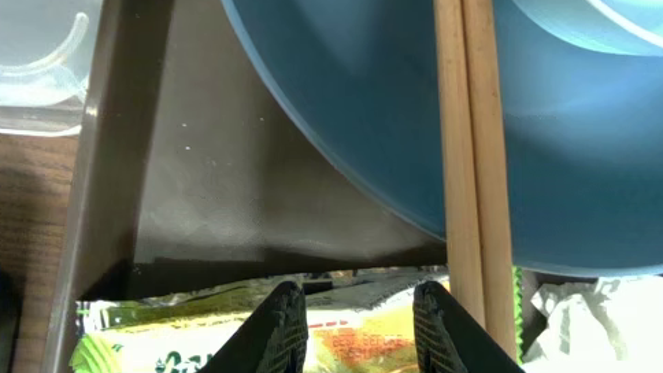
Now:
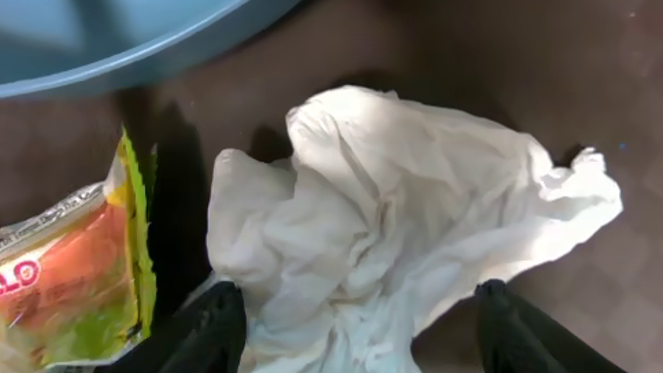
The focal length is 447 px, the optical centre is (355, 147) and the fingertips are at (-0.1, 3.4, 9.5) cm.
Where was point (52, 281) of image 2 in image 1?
[371, 330]
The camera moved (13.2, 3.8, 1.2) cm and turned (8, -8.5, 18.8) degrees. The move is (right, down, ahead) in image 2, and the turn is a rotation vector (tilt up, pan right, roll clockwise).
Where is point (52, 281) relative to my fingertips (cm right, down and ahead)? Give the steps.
Match in image 1: (371, 330)
Lens distortion: small
With the camera's turn undone = (371, 330) rotated by (-8, 8.5, -18.8) degrees = (516, 385)
Disparity in x = 516 - 52 = 464 px
Pixels from centre = 516 - 355 = 161 px
Depth = (focal length · move right - pixels from centre · move ahead) / disparity = (447 · 13.2 - 161 · 1.2) / 464 = (5900.4 - 193.2) / 464 = 5707.2 / 464 = 12.3 cm
Right of the camera ≈ -8.5 cm
Down from the camera ≈ 3.7 cm
Offset = (right, down, depth) - fingertips = (-8.5, 3.7, 12.3) - (-0.1, 3.4, 9.5) = (-8.4, 0.3, 2.8) cm
Is that point where the fingertips would close? no
